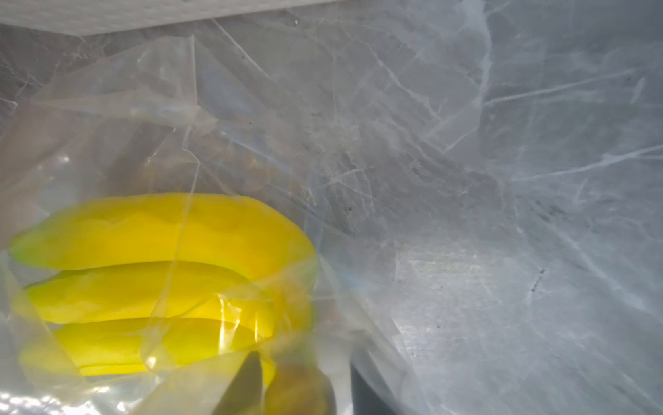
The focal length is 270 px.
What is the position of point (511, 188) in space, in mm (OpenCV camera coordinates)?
(93, -9, 151)

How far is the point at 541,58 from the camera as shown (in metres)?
0.144

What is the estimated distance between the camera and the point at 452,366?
0.164 metres

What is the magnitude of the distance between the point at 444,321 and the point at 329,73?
0.147 meters

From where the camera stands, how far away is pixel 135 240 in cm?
12.3

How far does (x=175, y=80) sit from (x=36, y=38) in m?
0.107

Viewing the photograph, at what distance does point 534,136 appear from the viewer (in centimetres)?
14.8

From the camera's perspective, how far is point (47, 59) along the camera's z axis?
0.543 ft

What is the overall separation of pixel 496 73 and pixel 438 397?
171 mm

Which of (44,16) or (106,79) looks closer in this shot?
(44,16)

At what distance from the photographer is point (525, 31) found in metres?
0.143

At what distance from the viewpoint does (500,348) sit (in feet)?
0.527

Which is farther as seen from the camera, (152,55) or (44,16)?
(152,55)

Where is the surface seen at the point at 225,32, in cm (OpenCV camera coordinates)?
(-6.2, -9.5, 15.4)

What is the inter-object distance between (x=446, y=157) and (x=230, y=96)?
127 mm

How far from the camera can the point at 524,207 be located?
152 mm

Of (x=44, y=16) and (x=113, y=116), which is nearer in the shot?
(x=44, y=16)

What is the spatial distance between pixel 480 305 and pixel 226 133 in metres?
0.174

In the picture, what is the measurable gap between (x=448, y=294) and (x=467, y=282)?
0.040 feet

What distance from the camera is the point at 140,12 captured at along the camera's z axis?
0.134m

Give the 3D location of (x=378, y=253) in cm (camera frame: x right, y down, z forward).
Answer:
(2.6, 2.5, 16.1)
